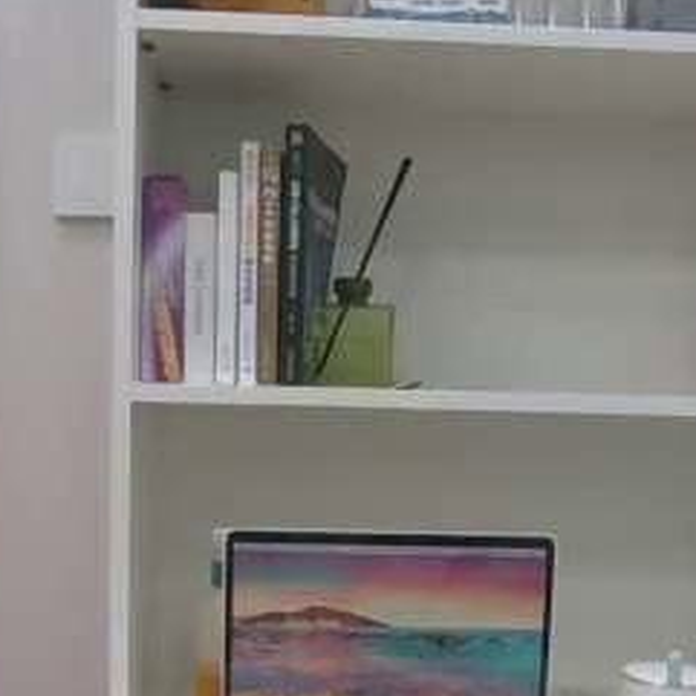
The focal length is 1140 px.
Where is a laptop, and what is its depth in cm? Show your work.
Pixel: (385, 685)
Edge pixels: (226, 690), (547, 690)
Size in the image = 547 − 226 = 321 px
True size ≈ 29.5 cm
Distance = focal length × true size / size in the image = 1140 × 29.5 / 321 = 104.8 cm
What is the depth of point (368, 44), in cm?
108.0
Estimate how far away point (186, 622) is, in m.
1.330
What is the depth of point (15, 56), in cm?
128.9
